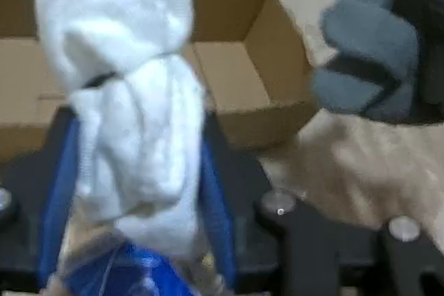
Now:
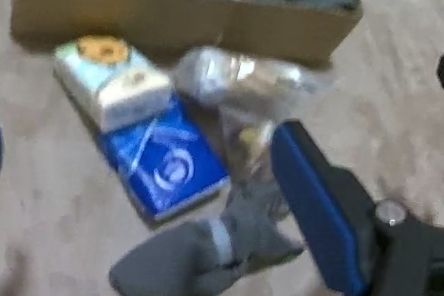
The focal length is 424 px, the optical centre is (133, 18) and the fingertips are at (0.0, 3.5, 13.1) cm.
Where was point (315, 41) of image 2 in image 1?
[279, 131]
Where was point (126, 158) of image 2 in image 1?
out of view
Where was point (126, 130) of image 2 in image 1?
[85, 270]
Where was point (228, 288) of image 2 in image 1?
out of view
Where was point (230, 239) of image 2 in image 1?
out of view
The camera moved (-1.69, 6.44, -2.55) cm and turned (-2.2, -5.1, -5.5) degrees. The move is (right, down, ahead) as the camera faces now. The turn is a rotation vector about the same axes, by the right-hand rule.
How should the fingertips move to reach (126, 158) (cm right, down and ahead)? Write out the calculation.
Same point in image 1: out of view, so can't triangulate
Depth by eye ~ 22.7 cm
Right of the camera ~ -0.4 cm
Down from the camera ~ 7.8 cm
Offset = (right, down, depth) - fingertips = (-0.4, 7.8, 22.7) - (0.0, 3.5, 13.1) = (-0.4, 4.3, 9.6) cm
Would closing now pinch that exact spot? no
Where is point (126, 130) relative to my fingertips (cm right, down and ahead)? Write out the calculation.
Same point in image 1: (85, 270)
Lens distortion: too large to triangulate
Depth by eye ~ 23.9 cm
Right of the camera ~ -0.4 cm
Down from the camera ~ 6.5 cm
Offset = (right, down, depth) - fingertips = (-0.4, 6.5, 23.9) - (0.0, 3.5, 13.1) = (-0.4, 3.0, 10.8) cm
Would closing now pinch that exact spot? no
